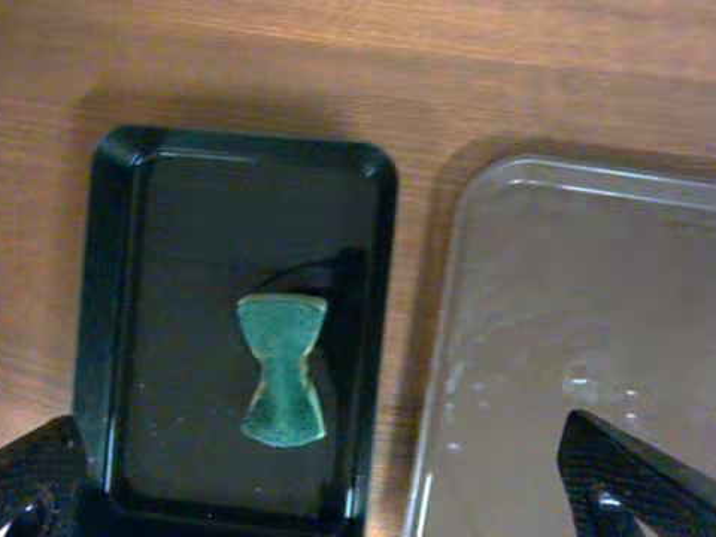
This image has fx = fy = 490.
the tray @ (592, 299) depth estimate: 13.0 inches.
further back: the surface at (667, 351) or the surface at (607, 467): The surface at (667, 351).
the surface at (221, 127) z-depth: 13.0 inches.
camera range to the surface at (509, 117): 13.0 inches.
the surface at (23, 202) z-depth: 12.9 inches.
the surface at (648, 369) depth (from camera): 13.1 inches.
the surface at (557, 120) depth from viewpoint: 13.0 inches.
